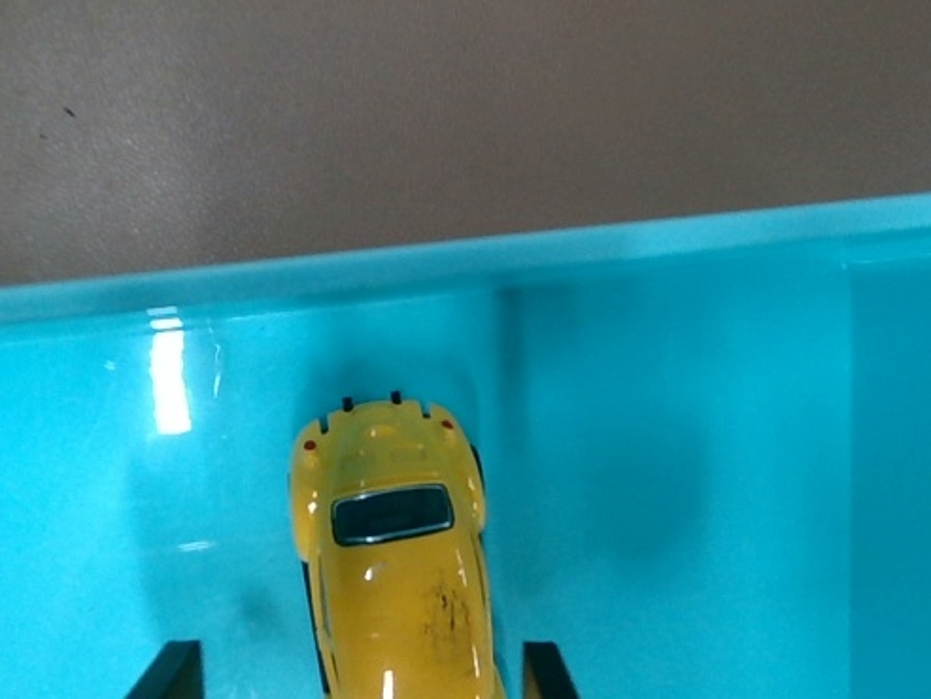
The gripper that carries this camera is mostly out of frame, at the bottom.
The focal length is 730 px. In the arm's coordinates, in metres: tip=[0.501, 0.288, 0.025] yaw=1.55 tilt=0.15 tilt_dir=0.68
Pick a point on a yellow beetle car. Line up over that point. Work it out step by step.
Yellow beetle car: at (399, 609)
Where the gripper would land: (362, 670)
Error right in the image ~ 0.008 m
Error up in the image ~ 0.023 m
Image right, in the arm's axes = (cos(yaw), sin(yaw)) = (cos(1.55), sin(1.55)) = (0.021, 1.000)
Image up, in the arm's axes = (-sin(yaw), cos(yaw)) = (-1.000, 0.021)
Move = error right * image right + error up * image up = 0.008 * (0.021, 1.000) + 0.023 * (-1.000, 0.021) = (-0.023, 0.008) m
Goal = tip + move = (0.501, 0.288) + (-0.023, 0.008) = (0.478, 0.296) m
Length of the move = sqrt((-0.023)**2 + 0.008**2) = 0.024 m
Lined up already (within 0.02 m)? 0.024 >= 0.02, so no
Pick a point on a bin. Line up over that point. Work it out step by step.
Bin: at (27, 554)
Where the gripper would land: (362, 670)
Error right in the image ~ -0.080 m
Error up in the image ~ 0.022 m
Image right, in the arm's axes = (cos(yaw), sin(yaw)) = (cos(1.55), sin(1.55)) = (0.021, 1.000)
Image up, in the arm's axes = (-sin(yaw), cos(yaw)) = (-1.000, 0.021)
Move = error right * image right + error up * image up = -0.080 * (0.021, 1.000) + 0.022 * (-1.000, 0.021) = (-0.024, -0.080) m
Goal = tip + move = (0.501, 0.288) + (-0.024, -0.080) = (0.477, 0.208) m
Length of the move = sqrt((-0.024)**2 + (-0.080)**2) = 0.084 m
Lined up already (within 0.02 m)? 0.084 >= 0.02, so no
